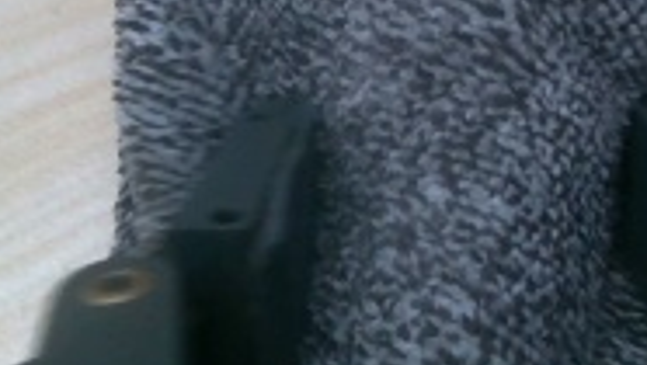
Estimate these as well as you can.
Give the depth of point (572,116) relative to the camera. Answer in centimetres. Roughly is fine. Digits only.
8
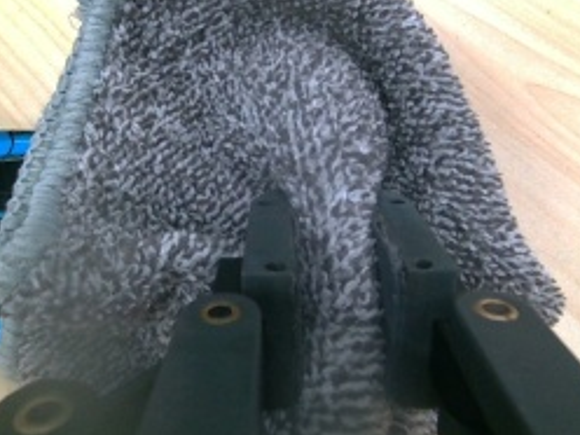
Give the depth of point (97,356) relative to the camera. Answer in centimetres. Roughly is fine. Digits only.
9
